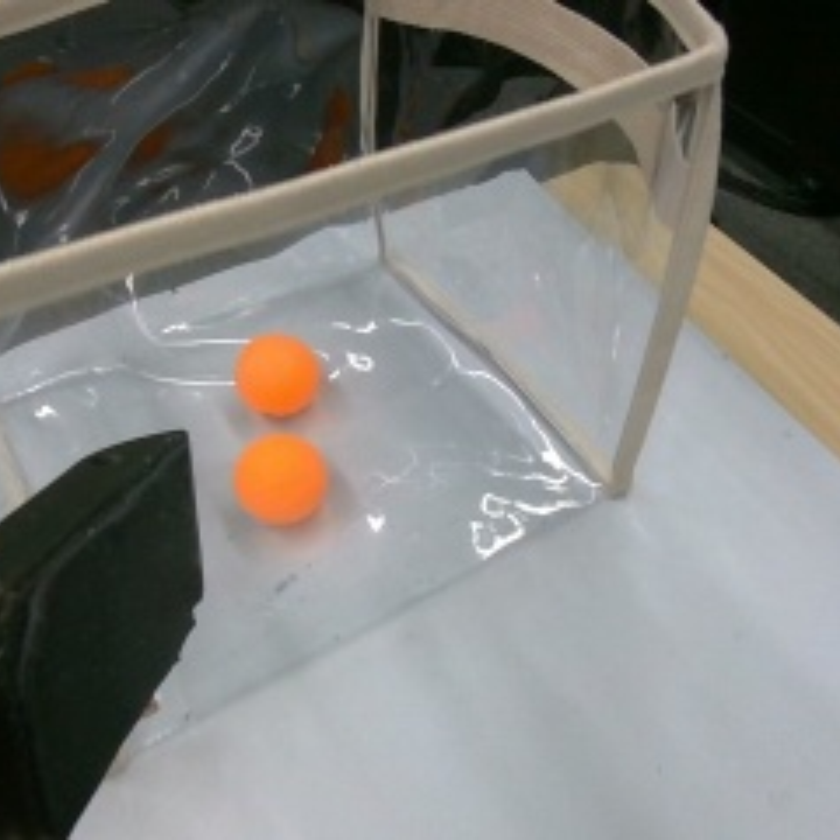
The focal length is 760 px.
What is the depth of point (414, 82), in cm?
35.1
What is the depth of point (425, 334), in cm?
42.1
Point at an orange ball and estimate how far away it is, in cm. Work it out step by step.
Position in the image: (281, 467)
Endpoints: (236, 479), (327, 479)
Size in pixels = 327 - 236 = 91 px
Real size ≈ 4.1 cm
Depth = focal length · real size / size in pixels = 760 · 4.1 / 91 = 34.2 cm
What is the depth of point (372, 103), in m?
0.363
